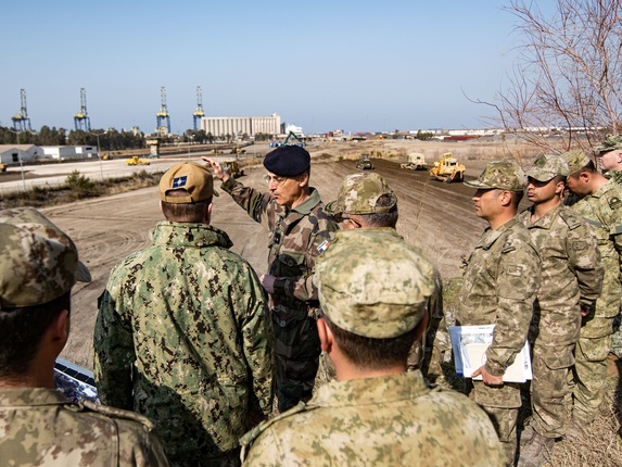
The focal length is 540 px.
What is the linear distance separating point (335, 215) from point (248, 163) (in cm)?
4376

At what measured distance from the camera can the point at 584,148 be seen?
8.68 metres

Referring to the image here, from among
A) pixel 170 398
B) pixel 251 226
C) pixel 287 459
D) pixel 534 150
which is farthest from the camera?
pixel 251 226

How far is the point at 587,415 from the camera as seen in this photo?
15.5 ft

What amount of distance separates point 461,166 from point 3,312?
90.7ft

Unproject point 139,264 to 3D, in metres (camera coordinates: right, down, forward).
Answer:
(-0.85, 0.16, 2.62)

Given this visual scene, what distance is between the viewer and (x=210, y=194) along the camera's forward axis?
9.23 ft

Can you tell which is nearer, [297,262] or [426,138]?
[297,262]

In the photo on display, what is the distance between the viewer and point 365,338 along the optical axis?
1417mm

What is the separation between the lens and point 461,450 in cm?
139

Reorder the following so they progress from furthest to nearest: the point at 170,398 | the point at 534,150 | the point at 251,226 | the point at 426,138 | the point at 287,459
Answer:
the point at 426,138, the point at 251,226, the point at 534,150, the point at 170,398, the point at 287,459

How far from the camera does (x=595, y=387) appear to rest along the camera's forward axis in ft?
16.1

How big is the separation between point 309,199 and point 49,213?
1955 cm

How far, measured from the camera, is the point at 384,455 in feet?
4.30

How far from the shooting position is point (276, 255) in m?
4.30

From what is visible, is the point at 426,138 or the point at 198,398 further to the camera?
the point at 426,138

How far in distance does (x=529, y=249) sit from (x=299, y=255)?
162 centimetres

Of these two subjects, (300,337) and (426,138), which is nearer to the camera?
(300,337)

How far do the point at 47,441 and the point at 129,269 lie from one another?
1468mm

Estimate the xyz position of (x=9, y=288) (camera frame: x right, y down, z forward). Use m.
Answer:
(-0.74, 0.13, 1.26)

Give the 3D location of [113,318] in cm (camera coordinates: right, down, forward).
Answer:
(-100, 43, 262)

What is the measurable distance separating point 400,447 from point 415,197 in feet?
69.9

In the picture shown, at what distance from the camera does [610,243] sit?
5.49 m
